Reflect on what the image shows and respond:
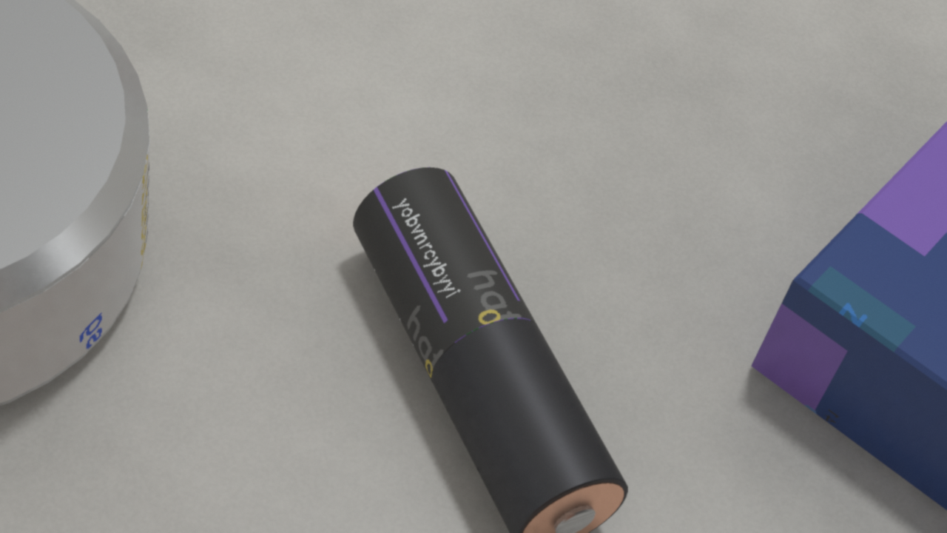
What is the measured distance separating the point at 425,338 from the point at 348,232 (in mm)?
38

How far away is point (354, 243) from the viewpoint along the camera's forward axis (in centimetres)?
34.2

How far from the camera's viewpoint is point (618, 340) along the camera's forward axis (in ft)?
1.11

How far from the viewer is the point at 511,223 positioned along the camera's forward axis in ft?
1.15

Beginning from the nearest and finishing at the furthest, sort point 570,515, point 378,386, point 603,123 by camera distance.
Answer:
point 570,515 < point 378,386 < point 603,123

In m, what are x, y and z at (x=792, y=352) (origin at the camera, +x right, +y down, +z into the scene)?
(0.058, 0.015, 0.328)

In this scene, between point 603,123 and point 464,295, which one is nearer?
point 464,295

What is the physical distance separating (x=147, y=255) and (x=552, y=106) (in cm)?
9.1

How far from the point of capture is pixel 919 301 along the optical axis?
1.040 feet

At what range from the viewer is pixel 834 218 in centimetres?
36.4

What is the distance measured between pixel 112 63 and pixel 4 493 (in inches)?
2.96

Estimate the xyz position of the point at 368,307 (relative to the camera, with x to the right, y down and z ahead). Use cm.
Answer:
(-1.9, 0.8, 33.3)

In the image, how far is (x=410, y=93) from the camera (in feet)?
1.21

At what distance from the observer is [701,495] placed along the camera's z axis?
31.9 centimetres

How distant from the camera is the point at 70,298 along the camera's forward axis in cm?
29.6

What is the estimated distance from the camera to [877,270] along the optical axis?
32.0 cm

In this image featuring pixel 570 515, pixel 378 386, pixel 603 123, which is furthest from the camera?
pixel 603 123

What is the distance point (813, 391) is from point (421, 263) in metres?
0.08

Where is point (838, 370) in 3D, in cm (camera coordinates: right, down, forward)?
(6.5, 1.8, 32.2)

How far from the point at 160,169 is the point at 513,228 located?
2.69 inches

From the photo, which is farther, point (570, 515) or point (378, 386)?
point (378, 386)

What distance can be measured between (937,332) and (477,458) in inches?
3.25
